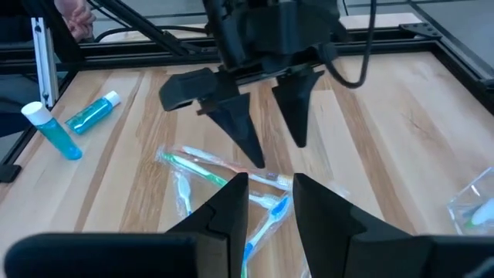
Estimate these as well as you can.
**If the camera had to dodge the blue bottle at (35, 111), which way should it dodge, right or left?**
right

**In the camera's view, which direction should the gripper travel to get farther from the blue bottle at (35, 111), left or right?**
right

